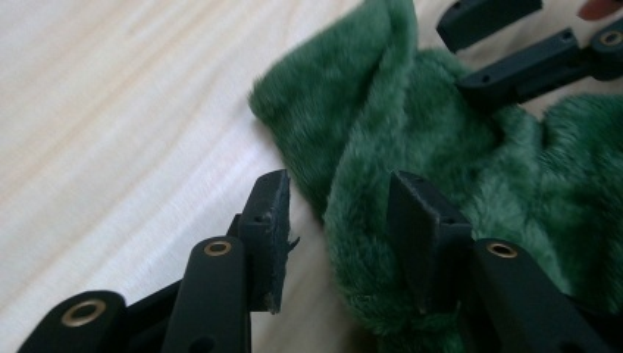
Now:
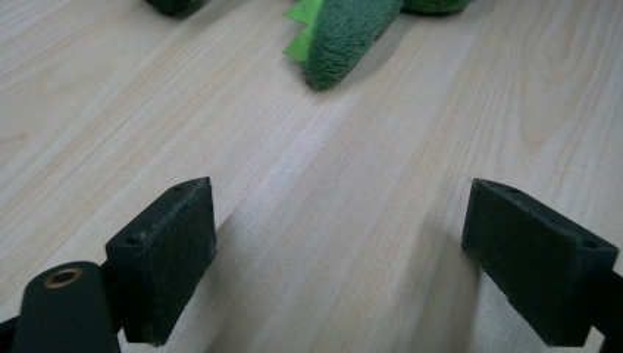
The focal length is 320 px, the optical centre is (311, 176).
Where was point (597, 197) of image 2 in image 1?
out of view
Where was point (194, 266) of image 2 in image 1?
on the gripper
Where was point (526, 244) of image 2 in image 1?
on the gripper
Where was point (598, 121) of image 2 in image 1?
out of view
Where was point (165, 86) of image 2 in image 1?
out of view
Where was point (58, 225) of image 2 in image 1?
out of view
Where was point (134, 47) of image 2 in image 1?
out of view
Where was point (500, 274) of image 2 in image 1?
on the gripper
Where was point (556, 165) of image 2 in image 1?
out of view
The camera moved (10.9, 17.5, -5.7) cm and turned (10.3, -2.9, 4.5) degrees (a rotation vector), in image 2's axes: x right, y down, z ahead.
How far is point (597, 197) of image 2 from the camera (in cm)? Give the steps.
Same point in image 1: out of view, so can't triangulate
Estimated depth ~ 11.1 cm
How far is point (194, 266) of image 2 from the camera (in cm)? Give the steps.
Same point in image 1: it moves with the camera, so can't triangulate
Estimated depth ~ 7.6 cm
